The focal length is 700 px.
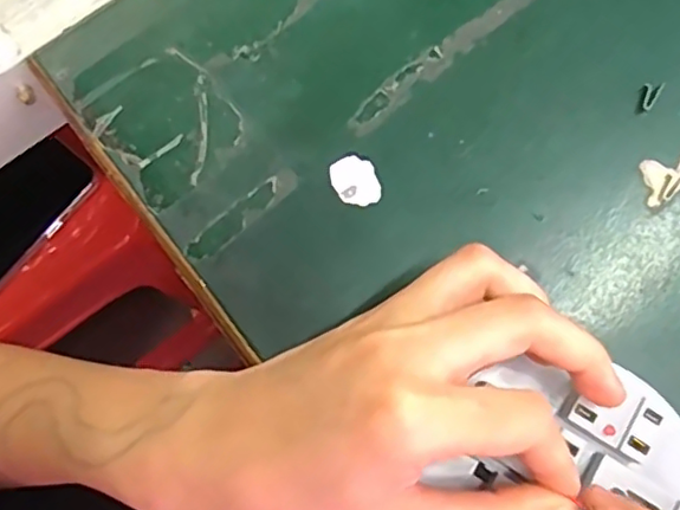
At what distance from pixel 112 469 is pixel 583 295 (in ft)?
0.587

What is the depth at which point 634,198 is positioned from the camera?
272 millimetres

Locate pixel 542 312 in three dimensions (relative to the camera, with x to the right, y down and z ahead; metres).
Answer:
(0.060, 0.017, 0.206)

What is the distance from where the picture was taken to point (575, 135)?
0.276 metres

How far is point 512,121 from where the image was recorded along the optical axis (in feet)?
0.912

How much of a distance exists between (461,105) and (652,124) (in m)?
0.078

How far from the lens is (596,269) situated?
268 millimetres

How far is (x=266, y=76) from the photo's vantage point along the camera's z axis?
0.281m

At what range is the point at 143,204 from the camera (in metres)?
0.272

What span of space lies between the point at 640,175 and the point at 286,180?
0.141 m

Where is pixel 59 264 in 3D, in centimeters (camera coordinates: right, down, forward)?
(-22.3, 0.7, 56.2)

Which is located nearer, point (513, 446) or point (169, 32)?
point (513, 446)

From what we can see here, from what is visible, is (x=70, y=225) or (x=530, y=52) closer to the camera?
(x=530, y=52)

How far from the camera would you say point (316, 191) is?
27.3 cm

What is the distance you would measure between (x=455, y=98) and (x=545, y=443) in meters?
0.142

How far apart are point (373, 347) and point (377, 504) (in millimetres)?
43

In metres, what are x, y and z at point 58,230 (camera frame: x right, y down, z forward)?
(-0.223, -0.020, 0.558)

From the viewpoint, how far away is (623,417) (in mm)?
237

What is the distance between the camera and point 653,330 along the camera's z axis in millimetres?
266

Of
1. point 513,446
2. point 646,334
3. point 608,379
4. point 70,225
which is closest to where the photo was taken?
point 513,446

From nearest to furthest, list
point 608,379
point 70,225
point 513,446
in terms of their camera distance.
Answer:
1. point 513,446
2. point 608,379
3. point 70,225

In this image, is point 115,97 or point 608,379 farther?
point 115,97

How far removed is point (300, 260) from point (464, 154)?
78mm
